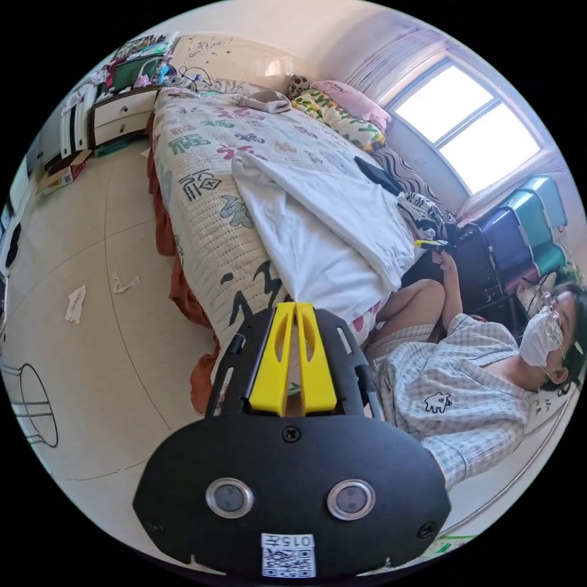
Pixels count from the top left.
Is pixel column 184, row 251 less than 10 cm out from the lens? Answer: no
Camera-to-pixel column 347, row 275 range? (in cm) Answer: 26.7 cm, roughly.
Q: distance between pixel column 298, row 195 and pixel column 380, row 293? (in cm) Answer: Estimated: 23.2 cm.
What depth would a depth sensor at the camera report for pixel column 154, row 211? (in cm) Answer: Maybe 60.1 cm.
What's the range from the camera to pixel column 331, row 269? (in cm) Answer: The depth is 25.4 cm.
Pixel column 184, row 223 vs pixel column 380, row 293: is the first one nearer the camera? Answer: yes
